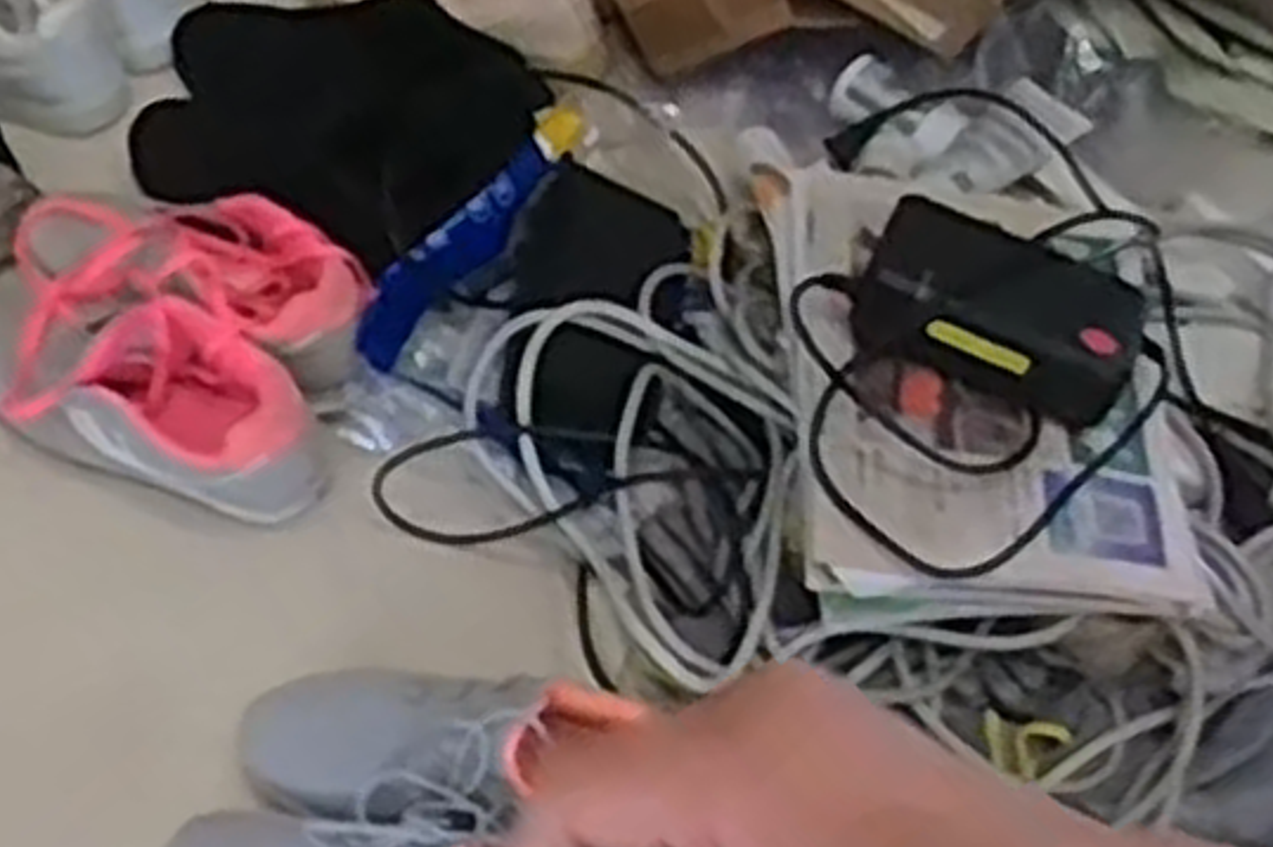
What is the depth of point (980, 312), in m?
0.914
